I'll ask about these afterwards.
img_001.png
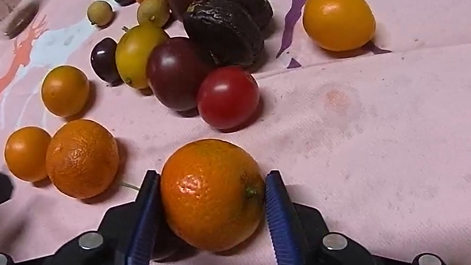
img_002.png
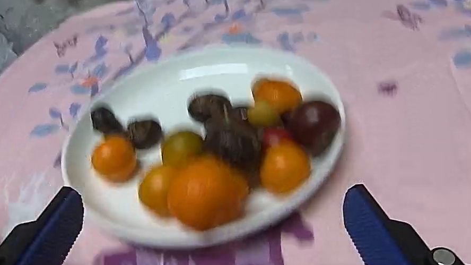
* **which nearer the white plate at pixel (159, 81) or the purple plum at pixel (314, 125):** The purple plum
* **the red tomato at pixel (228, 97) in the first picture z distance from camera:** 6 inches
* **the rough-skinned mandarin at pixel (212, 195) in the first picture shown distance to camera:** 4 inches
